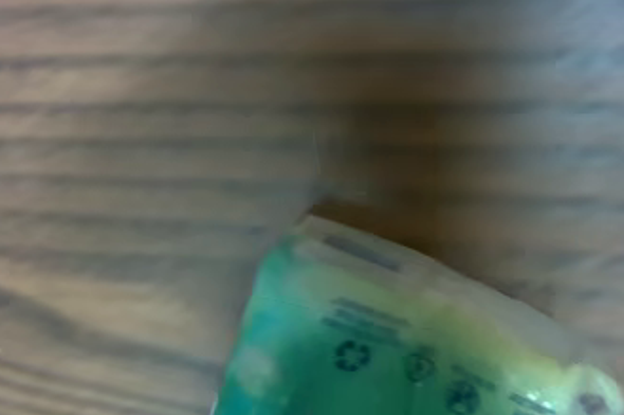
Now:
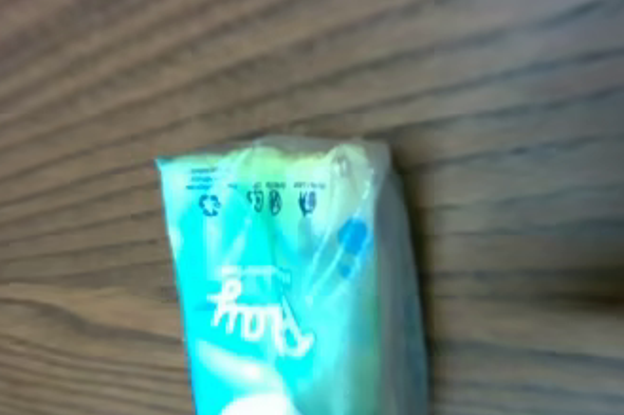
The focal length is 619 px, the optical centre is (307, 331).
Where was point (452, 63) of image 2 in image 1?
out of view
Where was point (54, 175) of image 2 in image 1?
[68, 84]
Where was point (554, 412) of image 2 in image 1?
out of view
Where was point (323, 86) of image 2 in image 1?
out of view
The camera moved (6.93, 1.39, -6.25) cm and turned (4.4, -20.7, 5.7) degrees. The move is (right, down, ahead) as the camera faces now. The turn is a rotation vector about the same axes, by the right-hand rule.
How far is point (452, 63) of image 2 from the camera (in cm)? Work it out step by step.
Same point in image 1: out of view, so can't triangulate
Depth ≈ 11.7 cm
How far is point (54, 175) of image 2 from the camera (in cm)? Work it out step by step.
Same point in image 1: (68, 84)
Lens distortion: small
With the camera's turn undone = (68, 84) rotated by (-4.4, 20.7, -5.7) degrees = (287, 165)
Parallax in x = 287 - 54 = 233 px
Pixels from centre = 287 - 307 = -20 px
Depth = (focal length · move right - pixels from centre · move ahead) / parallax = (619 · 6.93 - (-20) · (-6.25)) / 233 = (4289.67 - 125) / 233 = 4164.67 / 233 = 17.9 cm
